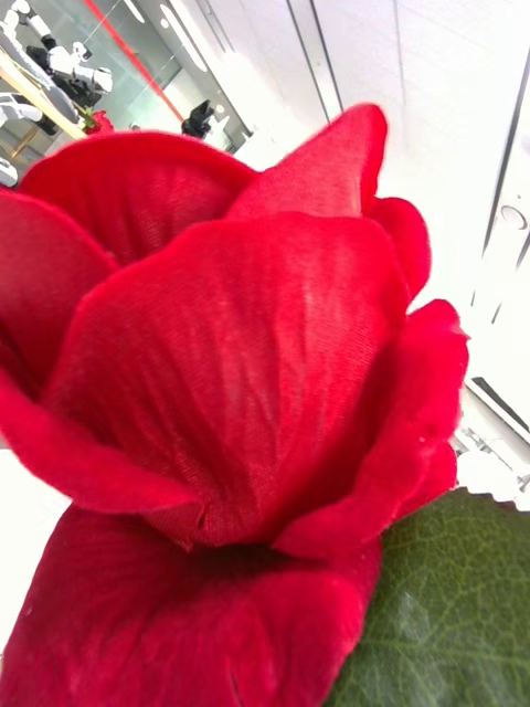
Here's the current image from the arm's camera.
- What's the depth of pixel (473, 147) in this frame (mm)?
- 2975 millimetres.
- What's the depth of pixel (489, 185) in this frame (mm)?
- 3147 millimetres.
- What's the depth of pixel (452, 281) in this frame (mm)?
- 4981 millimetres.
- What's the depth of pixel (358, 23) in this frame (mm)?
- 2945 millimetres.
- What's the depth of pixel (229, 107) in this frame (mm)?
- 5920 millimetres.
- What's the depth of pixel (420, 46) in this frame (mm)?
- 2662 millimetres.
